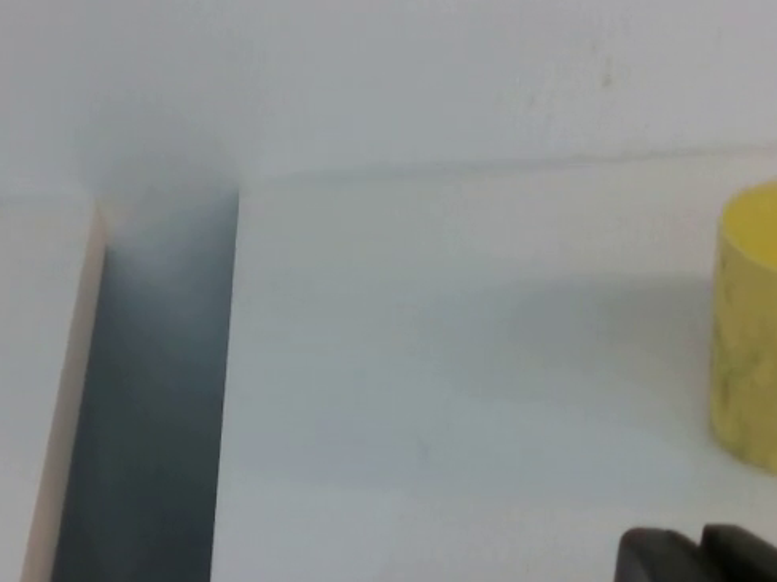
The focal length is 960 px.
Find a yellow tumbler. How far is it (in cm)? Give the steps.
Location: (769, 325)
Opposite edges: (767, 183), (767, 471)
Apparent span = 471 - 183 = 288 px
Physical span ~ 11.1 cm
Depth = focal length * physical span / apparent span = 960 * 11.1 / 288 = 37.0 cm
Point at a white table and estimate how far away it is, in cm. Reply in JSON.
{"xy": [443, 441], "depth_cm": 40.7}
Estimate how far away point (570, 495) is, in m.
0.375
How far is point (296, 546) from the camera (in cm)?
36.6
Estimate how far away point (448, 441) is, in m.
0.407
